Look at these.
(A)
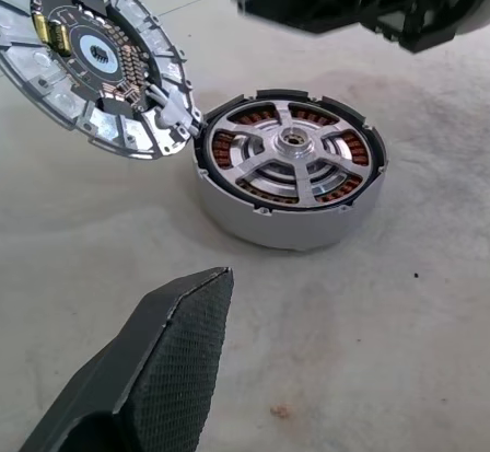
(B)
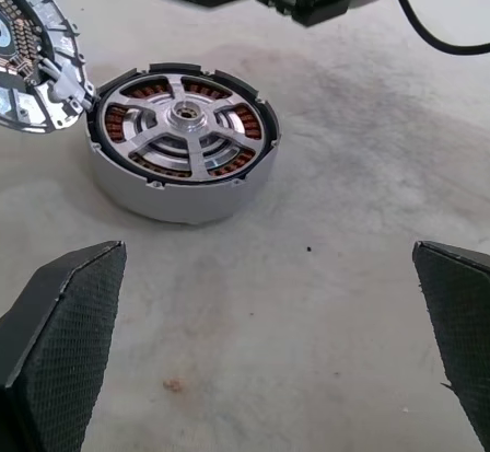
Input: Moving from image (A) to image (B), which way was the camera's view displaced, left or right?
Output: right
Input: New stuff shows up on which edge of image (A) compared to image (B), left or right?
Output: left
